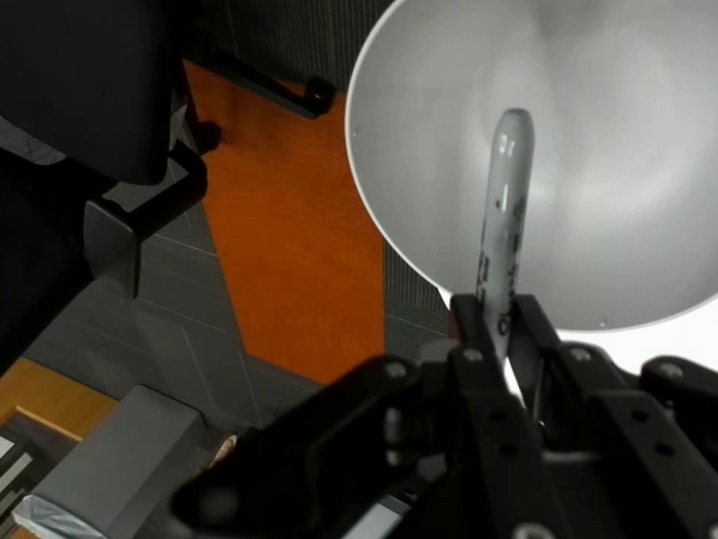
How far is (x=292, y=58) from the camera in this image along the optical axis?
119.0cm

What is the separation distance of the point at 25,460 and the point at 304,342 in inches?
134.45

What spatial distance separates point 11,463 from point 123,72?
4.270 m

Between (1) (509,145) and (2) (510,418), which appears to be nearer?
(2) (510,418)

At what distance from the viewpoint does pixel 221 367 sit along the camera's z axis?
7.447 ft

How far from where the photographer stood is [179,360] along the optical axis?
7.897ft

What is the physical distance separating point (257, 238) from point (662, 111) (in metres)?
1.445

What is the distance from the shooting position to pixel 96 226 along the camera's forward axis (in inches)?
31.16

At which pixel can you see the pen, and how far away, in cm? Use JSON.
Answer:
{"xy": [508, 188], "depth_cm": 15.1}

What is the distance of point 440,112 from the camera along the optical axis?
268mm

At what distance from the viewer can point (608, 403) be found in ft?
0.321

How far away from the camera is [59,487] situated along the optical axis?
2358 mm

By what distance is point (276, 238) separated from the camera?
1.577 metres

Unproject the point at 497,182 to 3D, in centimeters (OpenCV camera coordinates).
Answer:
(3.9, -2.4, 15.2)

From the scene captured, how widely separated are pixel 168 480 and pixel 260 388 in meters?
0.767

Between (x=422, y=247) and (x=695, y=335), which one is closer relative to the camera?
(x=422, y=247)

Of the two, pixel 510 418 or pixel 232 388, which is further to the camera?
pixel 232 388

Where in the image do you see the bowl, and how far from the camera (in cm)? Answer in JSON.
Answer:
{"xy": [657, 240], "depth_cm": 24.5}

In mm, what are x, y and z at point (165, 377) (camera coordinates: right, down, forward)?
(-888, 499, 2590)
